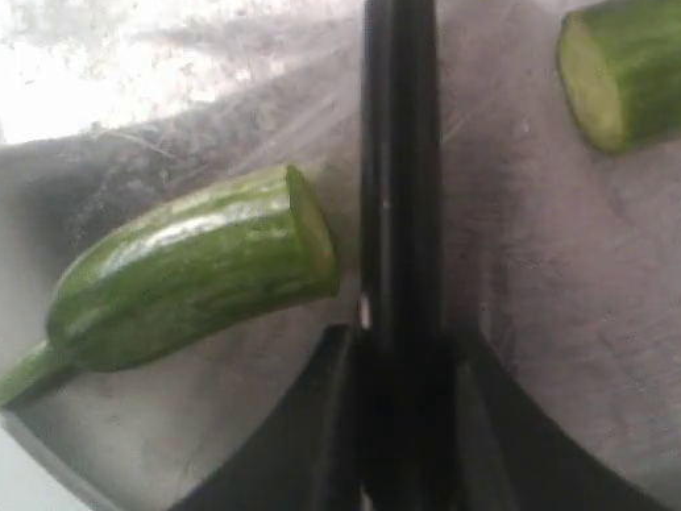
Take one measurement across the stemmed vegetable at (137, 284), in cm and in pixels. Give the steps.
Actual span ≈ 2.5 cm
Endpoints: (117, 229), (164, 356)
Span in pixels = √((164 − 117)² + (356 − 229)²) = 135 px
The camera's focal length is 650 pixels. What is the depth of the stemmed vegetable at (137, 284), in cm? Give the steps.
Depth = focal length × actual span ÷ span in pixels = 650 × 2.5 ÷ 135 = 12.0 cm
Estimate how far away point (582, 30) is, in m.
0.106
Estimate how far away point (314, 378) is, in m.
0.100
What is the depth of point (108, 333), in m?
0.116
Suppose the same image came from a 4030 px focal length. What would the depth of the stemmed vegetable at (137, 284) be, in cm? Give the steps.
Depth = focal length × actual span ÷ span in pixels = 4030 × 2.5 ÷ 135 = 74.6 cm
